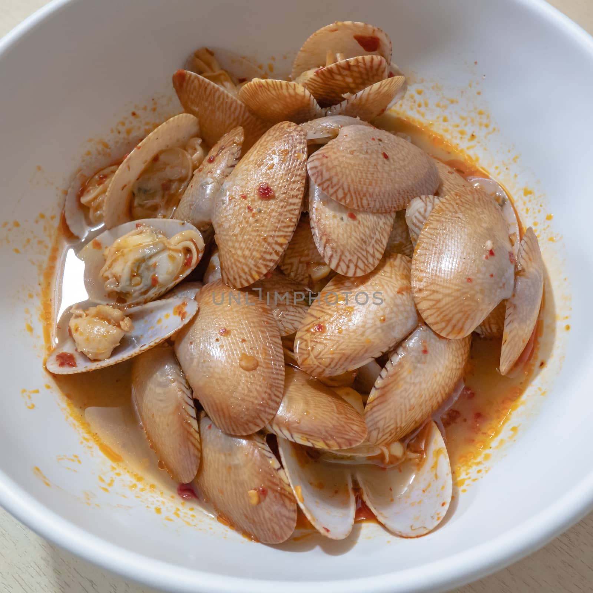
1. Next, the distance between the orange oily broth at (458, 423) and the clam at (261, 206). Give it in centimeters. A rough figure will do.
about 8 cm
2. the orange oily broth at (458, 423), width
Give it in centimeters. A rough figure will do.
about 14 cm
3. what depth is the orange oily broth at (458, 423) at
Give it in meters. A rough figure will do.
about 0.21 m
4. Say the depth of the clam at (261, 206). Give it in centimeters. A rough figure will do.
about 19 cm
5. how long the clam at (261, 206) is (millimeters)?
about 46 mm
